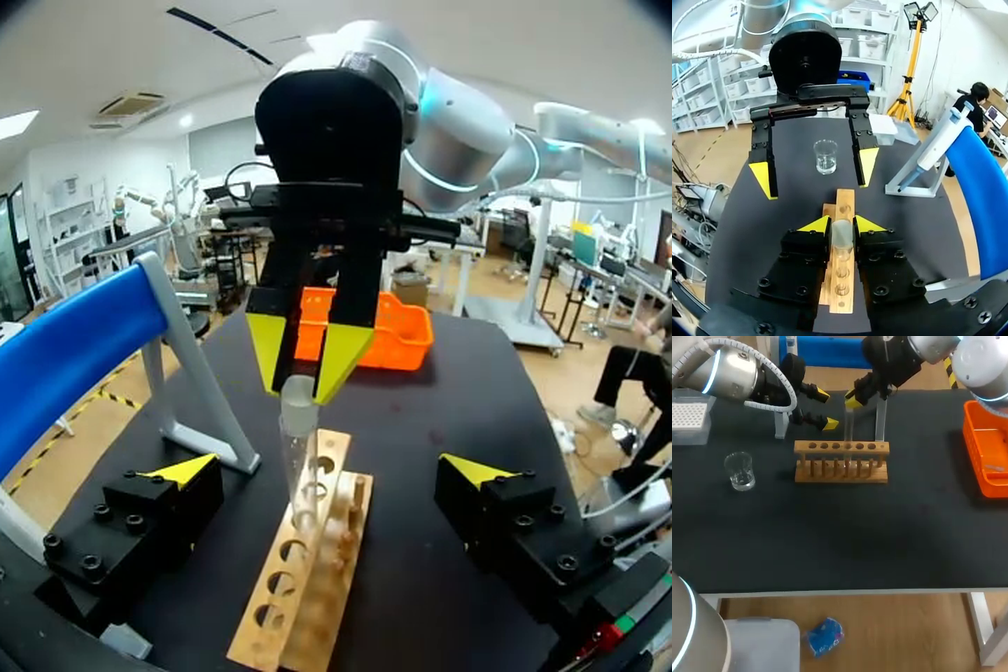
distance camera pixel <250, 143>
No need to be exact. Say it as you would aloud. -> four hundred sixty-one centimetres
What depth does the camera see the orange bin near <402, 341> at? No need to be exact. Say it as you would aloud. -> forty-nine centimetres
Find the distance between the wooden rack near <302, 580> and the camera. No need to be exact. Say it as you would aloud. -> sixteen centimetres
how far away is pixel <198, 568> from the wooden rack near <302, 580>
No need to be exact. Say it as you would aloud. -> fifteen centimetres
In terms of distance from the camera, does pixel <430, 382> exceed pixel <278, 199>? (Y/N) -> Y
Looking at this photo, what's the depth of pixel <198, 568>? No need to be exact. Say it as you would aloud. -> twenty-two centimetres
